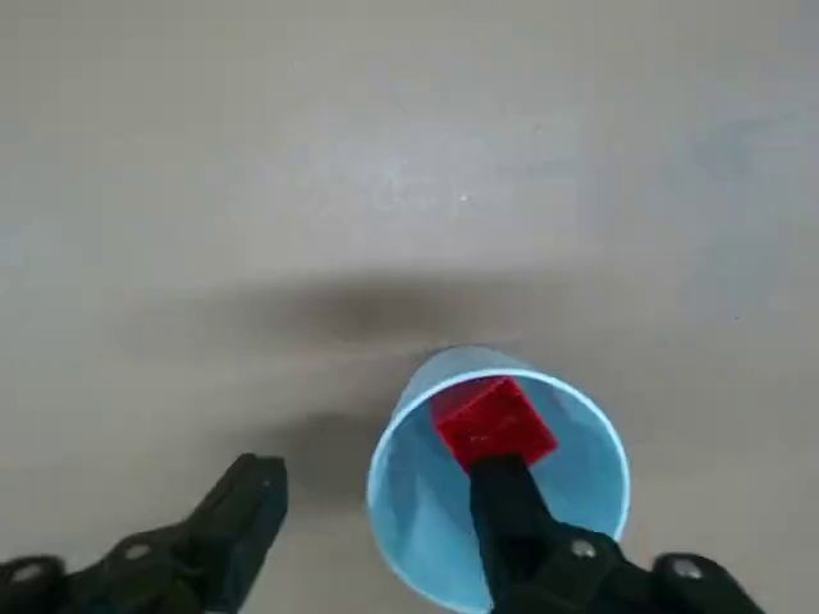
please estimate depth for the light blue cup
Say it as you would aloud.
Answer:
eighteen centimetres
